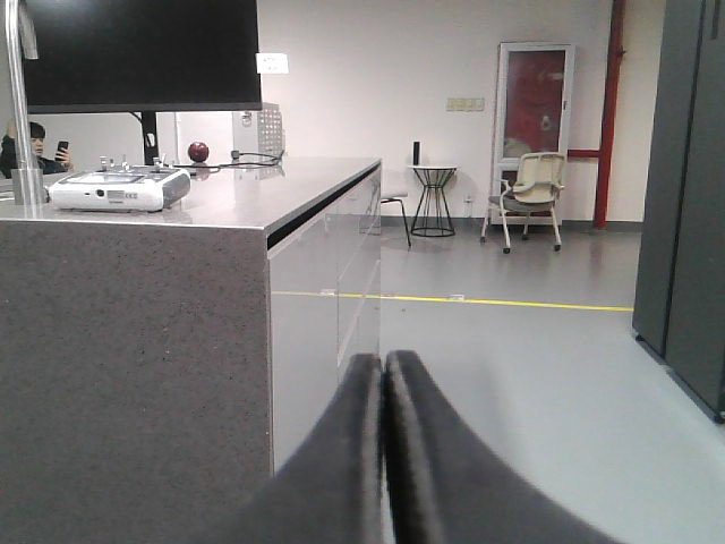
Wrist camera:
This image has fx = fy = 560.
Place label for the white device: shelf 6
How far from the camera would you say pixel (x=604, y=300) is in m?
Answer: 3.79 m
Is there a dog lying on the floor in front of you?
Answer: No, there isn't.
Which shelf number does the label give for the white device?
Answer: The label says the white device should go on shelf 6.
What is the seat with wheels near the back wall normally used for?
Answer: It is normally used for sitting on.
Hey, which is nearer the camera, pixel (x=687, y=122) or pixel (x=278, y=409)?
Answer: pixel (x=278, y=409)
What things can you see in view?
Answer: I can see a counter, a white device on top of it, a large black screen, a small round table, chairs, a dark cabinet, a red pipe, and a person holding up a phone.
